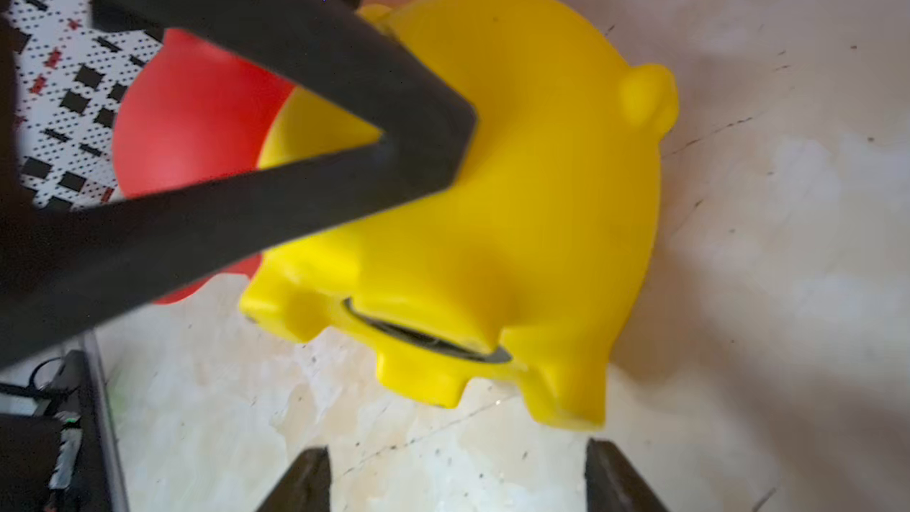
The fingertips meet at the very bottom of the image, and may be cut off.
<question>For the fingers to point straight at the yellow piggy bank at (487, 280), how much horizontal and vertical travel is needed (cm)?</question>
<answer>right by 0.7 cm, then up by 3.0 cm</answer>
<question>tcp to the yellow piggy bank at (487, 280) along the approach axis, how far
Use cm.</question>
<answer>2.2 cm</answer>
